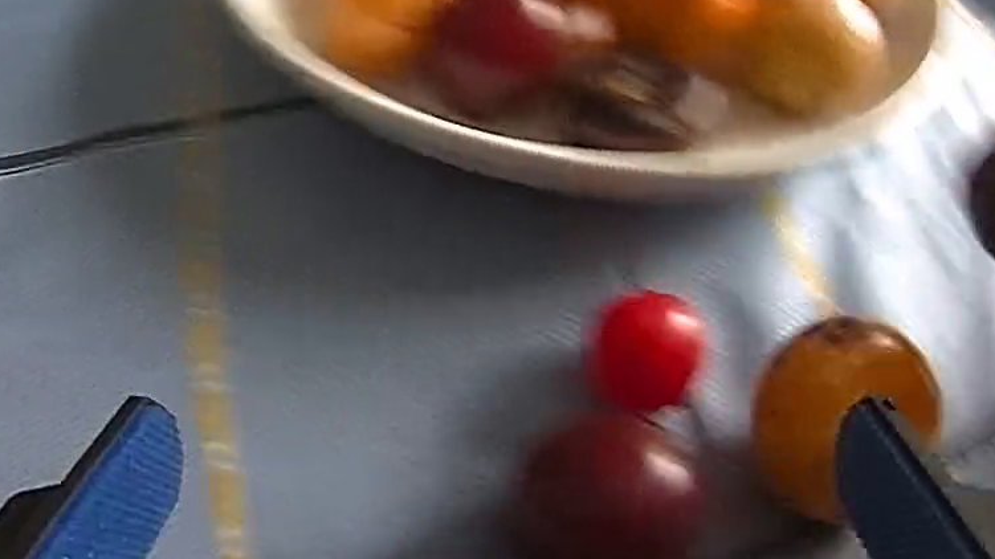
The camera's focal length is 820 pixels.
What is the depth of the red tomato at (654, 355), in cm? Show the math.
Real span ~ 2.5 cm
Opposite edges: (595, 326), (694, 376)
Span in the image = sqrt((694 - 595)**2 + (376 - 326)**2) = 111 px
Depth = focal length * real span / span in the image = 820 * 2.5 / 111 = 18.5 cm
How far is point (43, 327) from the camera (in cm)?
18.2
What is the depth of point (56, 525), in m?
0.076
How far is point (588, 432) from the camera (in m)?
0.144
